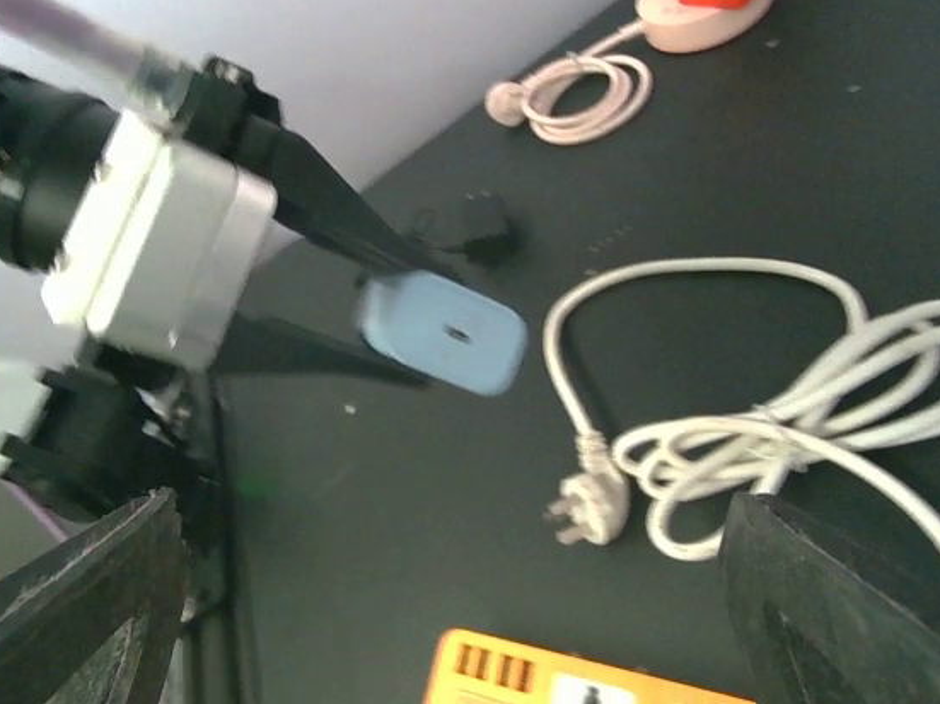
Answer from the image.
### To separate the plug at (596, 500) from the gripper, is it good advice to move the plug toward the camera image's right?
Yes

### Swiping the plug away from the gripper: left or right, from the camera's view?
Right

